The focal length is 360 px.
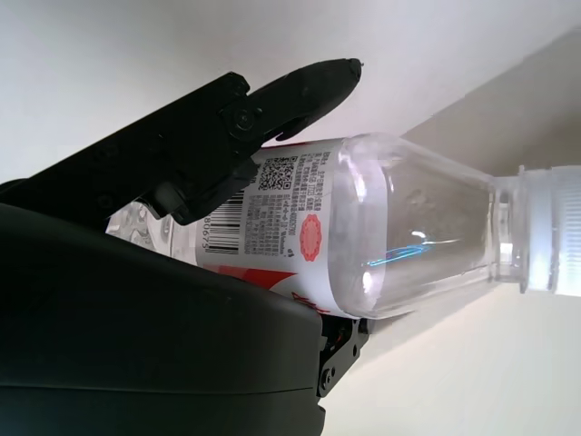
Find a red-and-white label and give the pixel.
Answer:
[273, 205]

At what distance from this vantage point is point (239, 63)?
28.1 cm
